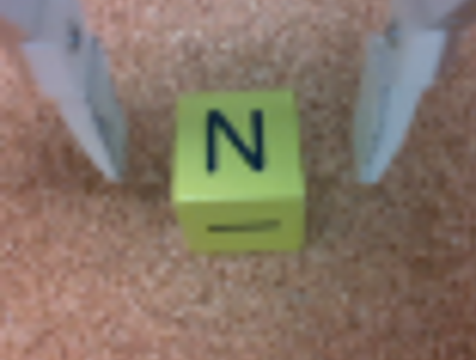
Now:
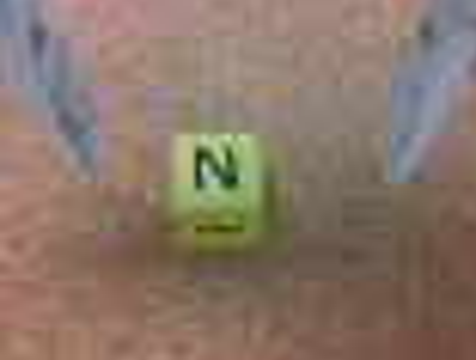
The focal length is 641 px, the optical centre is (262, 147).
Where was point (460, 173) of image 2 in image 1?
out of view
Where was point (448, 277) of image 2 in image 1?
out of view
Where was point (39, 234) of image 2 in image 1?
out of view
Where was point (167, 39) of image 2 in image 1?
out of view
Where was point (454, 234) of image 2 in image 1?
out of view
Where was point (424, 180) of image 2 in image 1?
out of view
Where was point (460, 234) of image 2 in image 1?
out of view
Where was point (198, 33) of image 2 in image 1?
out of view
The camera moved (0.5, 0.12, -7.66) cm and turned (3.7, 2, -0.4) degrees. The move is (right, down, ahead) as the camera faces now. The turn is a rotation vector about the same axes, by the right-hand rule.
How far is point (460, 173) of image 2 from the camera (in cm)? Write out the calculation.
Match in image 1: out of view, so can't triangulate
Depth by eye ≈ 29.5 cm
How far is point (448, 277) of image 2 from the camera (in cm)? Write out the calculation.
Match in image 1: out of view, so can't triangulate
Depth by eye ≈ 26.5 cm
